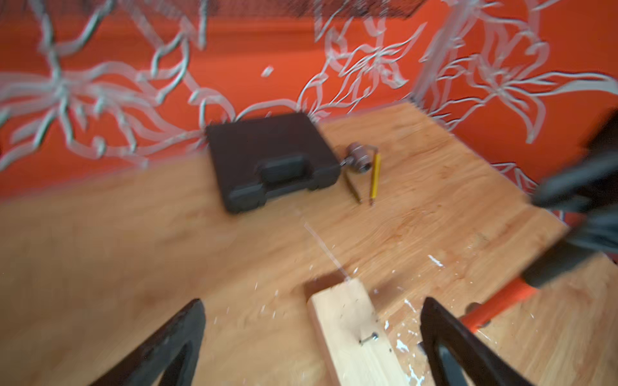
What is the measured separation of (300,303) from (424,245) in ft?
0.85

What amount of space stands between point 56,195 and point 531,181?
3.609 feet

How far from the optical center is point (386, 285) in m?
0.36

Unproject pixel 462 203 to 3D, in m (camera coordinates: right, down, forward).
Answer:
(0.346, 0.037, 0.502)

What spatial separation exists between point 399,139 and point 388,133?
3.6 centimetres

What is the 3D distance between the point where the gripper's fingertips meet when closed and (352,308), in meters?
0.24

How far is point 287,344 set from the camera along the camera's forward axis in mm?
296

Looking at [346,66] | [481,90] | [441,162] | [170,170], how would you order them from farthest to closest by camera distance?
[481,90] → [441,162] → [346,66] → [170,170]

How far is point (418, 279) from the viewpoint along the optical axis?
1.240 feet

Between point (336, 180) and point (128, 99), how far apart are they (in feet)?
1.30

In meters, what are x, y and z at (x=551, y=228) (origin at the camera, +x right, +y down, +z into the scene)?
(0.549, 0.091, 0.496)

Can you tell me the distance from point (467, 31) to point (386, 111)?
0.993ft

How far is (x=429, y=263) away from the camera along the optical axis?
1.309ft

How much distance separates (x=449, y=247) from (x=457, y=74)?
1.824ft

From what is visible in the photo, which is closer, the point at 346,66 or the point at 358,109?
the point at 346,66

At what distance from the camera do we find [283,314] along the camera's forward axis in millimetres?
317

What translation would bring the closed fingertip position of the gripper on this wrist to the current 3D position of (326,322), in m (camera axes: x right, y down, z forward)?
(0.017, 0.116, 0.189)

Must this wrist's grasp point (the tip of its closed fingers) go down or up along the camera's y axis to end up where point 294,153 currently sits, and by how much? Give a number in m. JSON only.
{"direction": "up", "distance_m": 0.112}

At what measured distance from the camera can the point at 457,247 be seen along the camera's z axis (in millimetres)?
428

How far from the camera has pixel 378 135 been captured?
2.017ft

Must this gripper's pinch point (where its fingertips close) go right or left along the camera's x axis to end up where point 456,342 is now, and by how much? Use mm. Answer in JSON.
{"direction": "right", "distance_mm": 48}

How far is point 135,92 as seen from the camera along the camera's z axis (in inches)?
13.55

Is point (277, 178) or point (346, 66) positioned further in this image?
point (346, 66)

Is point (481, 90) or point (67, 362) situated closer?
point (67, 362)

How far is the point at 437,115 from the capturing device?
785 mm

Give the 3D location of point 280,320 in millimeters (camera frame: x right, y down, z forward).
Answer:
(-46, 181, 312)

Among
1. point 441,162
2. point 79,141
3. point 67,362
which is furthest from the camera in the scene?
point 441,162
